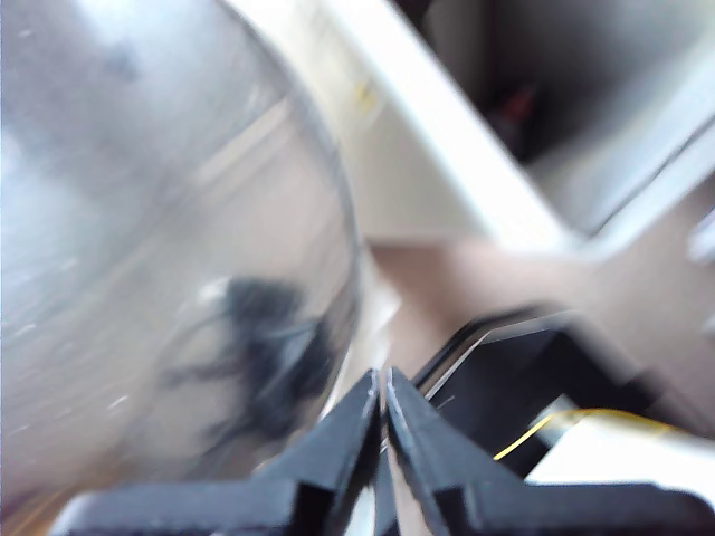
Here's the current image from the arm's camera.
viewer distance to the surface at (49, 78) (cm): 19.6
viewer distance to the surface at (284, 132) (cm): 21.1
viewer distance to the blurred table at (169, 280) (cm): 20.3
viewer distance to the surface at (249, 56) (cm): 20.9
viewer distance to the surface at (415, 381) (cm): 87.2
